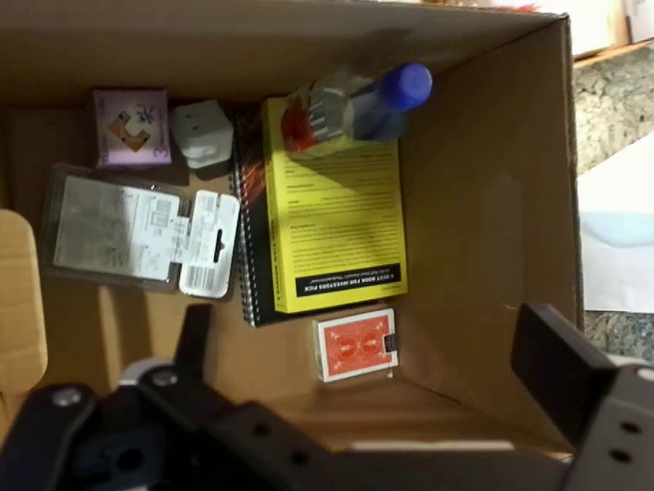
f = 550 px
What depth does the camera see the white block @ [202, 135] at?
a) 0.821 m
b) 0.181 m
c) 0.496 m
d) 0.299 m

c)

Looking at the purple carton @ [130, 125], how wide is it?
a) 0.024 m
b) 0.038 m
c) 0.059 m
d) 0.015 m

c)

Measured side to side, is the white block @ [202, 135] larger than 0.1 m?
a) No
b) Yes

a)

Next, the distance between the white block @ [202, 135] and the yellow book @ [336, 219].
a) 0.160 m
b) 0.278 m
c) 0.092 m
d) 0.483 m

a)

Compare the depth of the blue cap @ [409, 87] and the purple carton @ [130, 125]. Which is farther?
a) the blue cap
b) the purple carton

b)

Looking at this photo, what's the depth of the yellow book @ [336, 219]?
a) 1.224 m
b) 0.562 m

b)

